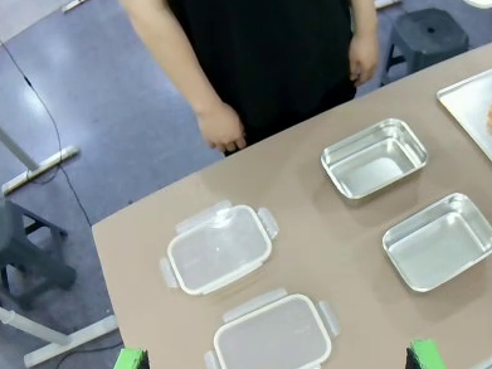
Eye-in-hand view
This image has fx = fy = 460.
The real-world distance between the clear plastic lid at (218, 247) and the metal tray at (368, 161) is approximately 34 centimetres.
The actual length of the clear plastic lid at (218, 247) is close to 23 centimetres.
